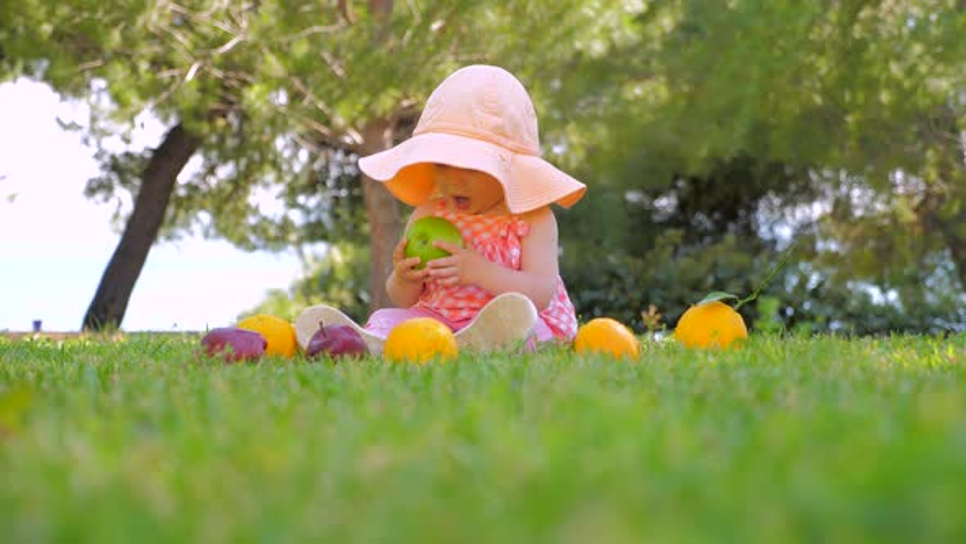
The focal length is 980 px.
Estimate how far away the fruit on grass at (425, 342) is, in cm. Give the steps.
Edge pixels: (383, 345), (457, 344)
True size ~ 25.4 cm
Apparent size = sqrt((457 - 383)**2 + (345 - 344)**2) = 74 px
Depth = focal length * true size / apparent size = 980 * 25.4 / 74 = 336.4 cm
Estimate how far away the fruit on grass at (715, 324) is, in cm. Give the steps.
Edge pixels: (674, 331), (747, 331)
True size ~ 30.3 cm
Apparent size = 747 - 674 = 73 px
Depth = focal length * true size / apparent size = 980 * 30.3 / 73 = 406.8 cm
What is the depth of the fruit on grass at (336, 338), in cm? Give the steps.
Edge pixels: (305, 351), (368, 349)
True size ~ 22.9 cm
Apparent size = sqrt((368 - 305)**2 + (351 - 349)**2) = 63 px
Depth = focal length * true size / apparent size = 980 * 22.9 / 63 = 356.2 cm
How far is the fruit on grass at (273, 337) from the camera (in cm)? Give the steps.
Edge pixels: (252, 315), (294, 355)
True size ~ 23.2 cm
Apparent size = sqrt((294 - 252)**2 + (355 - 315)**2) = 58 px
Depth = focal length * true size / apparent size = 980 * 23.2 / 58 = 392.0 cm
